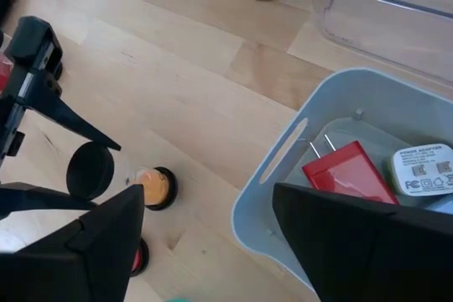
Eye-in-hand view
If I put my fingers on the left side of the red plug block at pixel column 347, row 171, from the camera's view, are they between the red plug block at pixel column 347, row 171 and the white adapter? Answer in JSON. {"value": "no"}
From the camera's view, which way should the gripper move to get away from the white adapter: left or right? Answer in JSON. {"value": "left"}
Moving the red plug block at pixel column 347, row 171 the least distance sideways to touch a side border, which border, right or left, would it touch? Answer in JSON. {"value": "right"}
